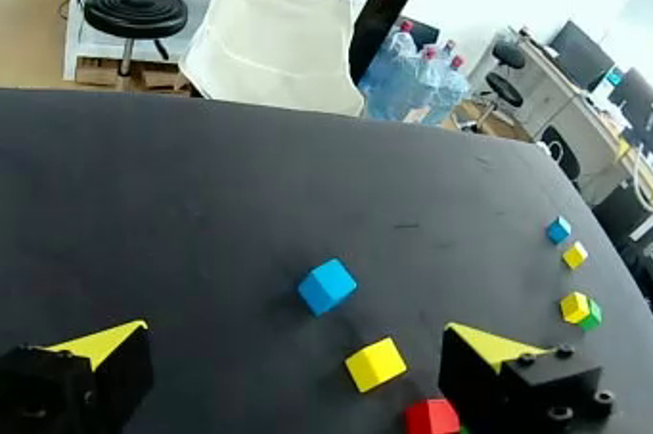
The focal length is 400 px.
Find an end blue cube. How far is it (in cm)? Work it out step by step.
Location: (328, 283)
Opposite edges: (307, 301), (346, 271)
Span in the image = sqrt((346 - 307)^2 + (301 - 271)^2) = 49 px
Actual span ≈ 4.1 cm
Distance = focal length * actual span / span in the image = 400 * 4.1 / 49 = 33.5 cm
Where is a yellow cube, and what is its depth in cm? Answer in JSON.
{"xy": [376, 364], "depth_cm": 27.6}
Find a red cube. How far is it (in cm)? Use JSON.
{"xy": [431, 421], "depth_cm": 25.6}
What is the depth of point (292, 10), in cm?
129.0
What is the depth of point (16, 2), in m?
1.667
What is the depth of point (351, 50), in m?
2.020
